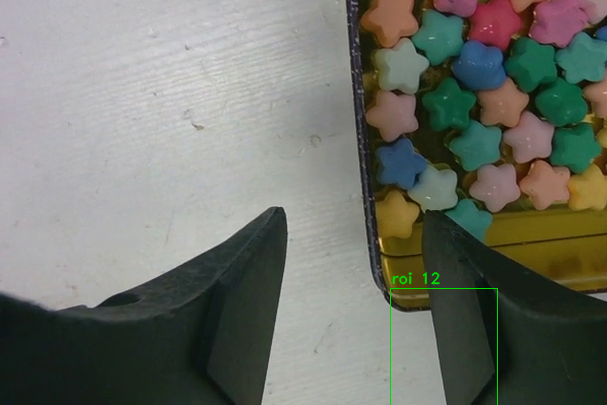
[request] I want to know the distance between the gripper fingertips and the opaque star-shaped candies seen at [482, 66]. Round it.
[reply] 9 cm
